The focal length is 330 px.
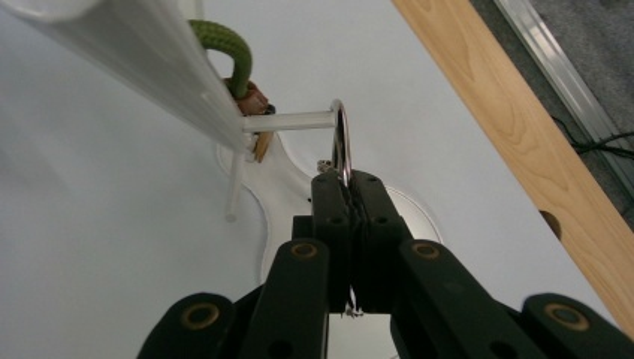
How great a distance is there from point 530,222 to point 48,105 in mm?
457

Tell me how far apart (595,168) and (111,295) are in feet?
4.392

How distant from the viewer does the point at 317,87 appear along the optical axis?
0.989 feet

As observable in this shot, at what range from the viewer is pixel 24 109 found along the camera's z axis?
0.280 metres

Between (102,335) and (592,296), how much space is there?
0.465 metres

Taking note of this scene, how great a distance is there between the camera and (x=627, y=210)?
105.5 centimetres

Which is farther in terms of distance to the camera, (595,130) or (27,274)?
(595,130)

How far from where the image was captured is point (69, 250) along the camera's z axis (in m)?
0.281

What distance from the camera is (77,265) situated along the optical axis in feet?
0.923

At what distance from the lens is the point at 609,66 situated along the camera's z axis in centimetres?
105.0

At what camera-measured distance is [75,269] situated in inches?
11.08

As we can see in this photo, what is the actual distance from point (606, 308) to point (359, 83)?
1.156 ft

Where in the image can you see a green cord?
[225,48]

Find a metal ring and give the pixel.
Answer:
[341, 141]

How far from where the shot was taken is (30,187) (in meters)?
0.279

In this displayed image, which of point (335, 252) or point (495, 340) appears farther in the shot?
point (335, 252)

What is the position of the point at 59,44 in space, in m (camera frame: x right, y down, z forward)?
(-0.222, -0.117, 0.278)

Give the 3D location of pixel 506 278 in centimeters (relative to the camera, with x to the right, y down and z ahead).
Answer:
(18.4, 9.7, 31.4)

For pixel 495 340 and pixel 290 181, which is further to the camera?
pixel 290 181
